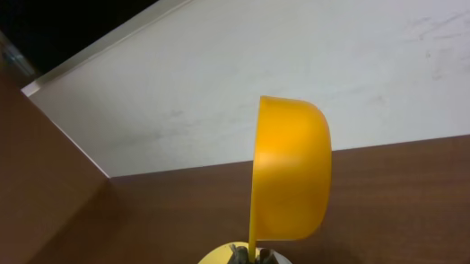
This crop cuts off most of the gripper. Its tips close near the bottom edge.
Along the approach axis only, how far from the fingertips to the scoop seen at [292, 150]? Reply in plain English.
=> That'd be 1.5cm.
If I wanted my jaws lined up with the scoop, how far would I slide sideways? Reply in plain English.
=> My estimate is 1.1cm right.
In the gripper frame, how far must I translate up or down so I'm aligned with the scoop? Reply in plain English.
=> Roughly 3.3cm up.
